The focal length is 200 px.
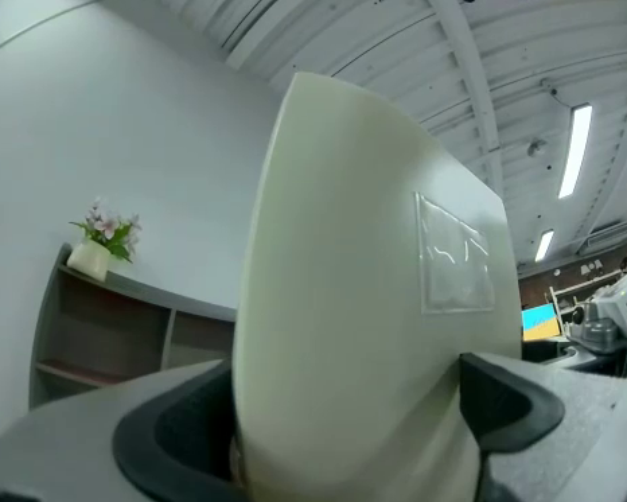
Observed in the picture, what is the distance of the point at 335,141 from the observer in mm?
106

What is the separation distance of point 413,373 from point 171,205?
83.7 cm

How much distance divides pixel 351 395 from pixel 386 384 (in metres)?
0.019

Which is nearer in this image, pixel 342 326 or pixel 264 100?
pixel 342 326

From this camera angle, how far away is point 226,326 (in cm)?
60.5

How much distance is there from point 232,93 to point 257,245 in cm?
142.4

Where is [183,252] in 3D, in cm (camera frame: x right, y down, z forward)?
(-44.5, 0.0, 66.5)

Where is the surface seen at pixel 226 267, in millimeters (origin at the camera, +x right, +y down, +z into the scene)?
(-329, 58, 763)

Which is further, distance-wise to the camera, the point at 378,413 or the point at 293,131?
the point at 293,131

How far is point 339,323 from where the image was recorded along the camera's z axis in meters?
0.083

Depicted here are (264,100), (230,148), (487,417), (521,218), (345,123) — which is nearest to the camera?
(487,417)

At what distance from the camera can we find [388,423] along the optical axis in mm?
75

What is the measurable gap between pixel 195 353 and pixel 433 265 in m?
0.650

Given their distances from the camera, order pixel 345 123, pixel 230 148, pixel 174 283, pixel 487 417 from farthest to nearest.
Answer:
pixel 230 148 → pixel 174 283 → pixel 345 123 → pixel 487 417

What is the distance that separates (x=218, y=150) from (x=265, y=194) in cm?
100.9

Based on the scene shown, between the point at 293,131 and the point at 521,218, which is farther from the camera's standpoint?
the point at 521,218

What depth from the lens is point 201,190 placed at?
0.778 meters

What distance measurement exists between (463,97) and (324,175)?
2044 millimetres

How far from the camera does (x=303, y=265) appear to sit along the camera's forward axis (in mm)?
87

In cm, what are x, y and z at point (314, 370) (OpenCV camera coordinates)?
(-0.1, 4.8, 7.5)

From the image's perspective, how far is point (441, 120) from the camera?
142.6 cm

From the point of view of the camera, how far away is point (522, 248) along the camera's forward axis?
8.943 feet

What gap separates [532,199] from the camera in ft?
5.880
